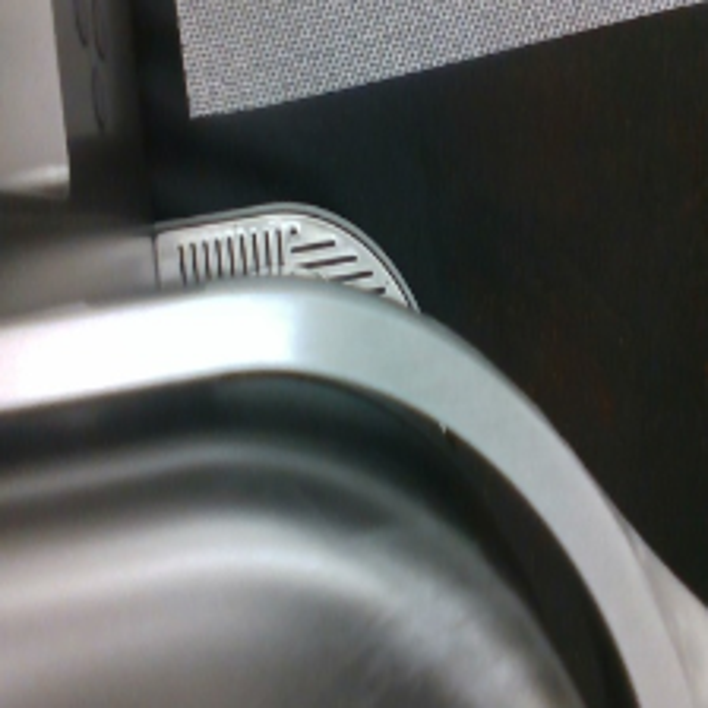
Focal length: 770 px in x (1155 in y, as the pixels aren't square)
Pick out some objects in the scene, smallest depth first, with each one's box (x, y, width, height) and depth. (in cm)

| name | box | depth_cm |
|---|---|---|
| silver drip tray | [155, 205, 262, 105] | 36.1 |
| grey woven mat | [177, 0, 522, 117] | 37.7 |

